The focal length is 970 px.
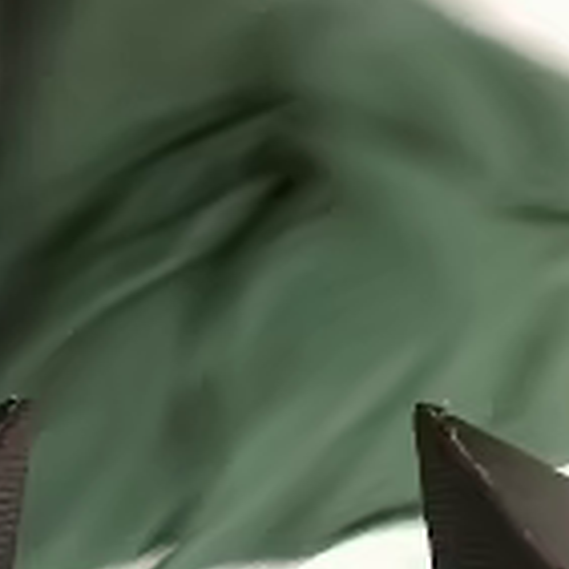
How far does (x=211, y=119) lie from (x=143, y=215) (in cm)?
3.0

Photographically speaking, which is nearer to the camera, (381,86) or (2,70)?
(2,70)

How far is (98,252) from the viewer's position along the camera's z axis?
236 mm

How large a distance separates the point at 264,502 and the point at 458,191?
123 millimetres

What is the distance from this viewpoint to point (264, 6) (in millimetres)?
240

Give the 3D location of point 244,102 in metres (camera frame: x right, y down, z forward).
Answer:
(-0.010, -0.047, 0.248)

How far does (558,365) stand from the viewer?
0.43 metres

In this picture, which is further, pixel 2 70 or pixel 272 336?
pixel 272 336

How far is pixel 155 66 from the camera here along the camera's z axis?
0.741 feet

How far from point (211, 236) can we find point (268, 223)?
0.02 meters

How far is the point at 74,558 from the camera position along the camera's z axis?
10.85 inches

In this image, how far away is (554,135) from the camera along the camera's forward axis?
13.89 inches

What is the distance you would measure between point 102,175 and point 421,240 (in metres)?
0.13

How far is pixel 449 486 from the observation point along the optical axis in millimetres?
105

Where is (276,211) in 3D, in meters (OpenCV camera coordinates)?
(-0.002, -0.020, 0.273)

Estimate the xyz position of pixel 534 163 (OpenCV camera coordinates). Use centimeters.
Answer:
(8.9, -4.3, 35.1)

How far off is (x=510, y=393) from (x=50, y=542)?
0.22 meters

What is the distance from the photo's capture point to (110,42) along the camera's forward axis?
21.5 cm

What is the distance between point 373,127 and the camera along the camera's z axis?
0.29 metres

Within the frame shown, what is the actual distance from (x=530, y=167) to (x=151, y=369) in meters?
0.16
